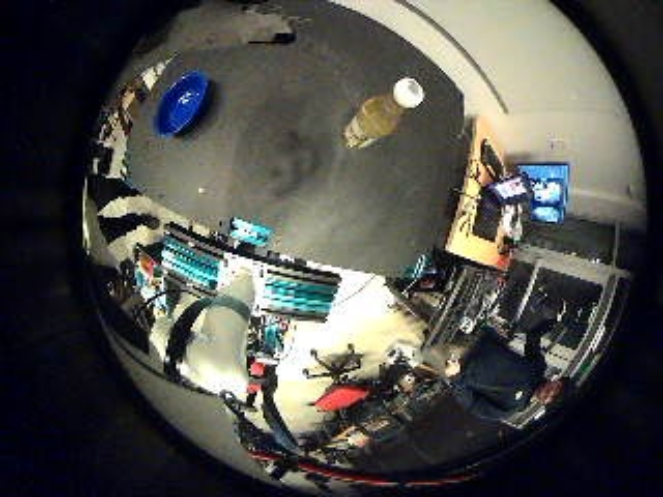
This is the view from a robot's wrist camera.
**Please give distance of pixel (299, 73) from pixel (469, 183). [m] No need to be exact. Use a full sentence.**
Between pixel (299, 73) and pixel (469, 183), the distance is 0.76 m.

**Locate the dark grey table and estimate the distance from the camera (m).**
(291, 166), 0.33 m

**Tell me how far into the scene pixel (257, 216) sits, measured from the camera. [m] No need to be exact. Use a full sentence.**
The camera depth at pixel (257, 216) is 0.30 m.

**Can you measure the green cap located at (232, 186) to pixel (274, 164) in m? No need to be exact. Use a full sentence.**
I don't see any green cap in this image.

